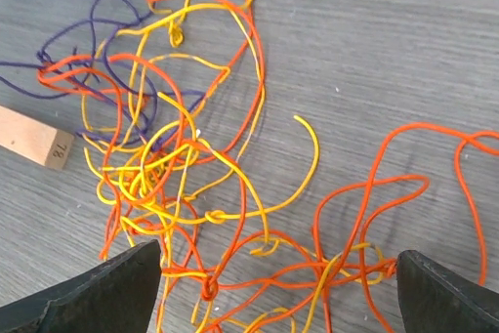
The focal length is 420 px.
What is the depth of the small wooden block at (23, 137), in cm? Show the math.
True span ≈ 2.4 cm
Edge pixels: (17, 153), (31, 118)
Span in the image = √((31 − 17)² + (153 − 118)²) = 38 px
Distance = focal length × true span / span in the image = 420 × 2.4 / 38 = 26.5 cm
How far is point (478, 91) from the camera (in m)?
0.187
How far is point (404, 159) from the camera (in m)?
0.195
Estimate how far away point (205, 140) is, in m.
0.235
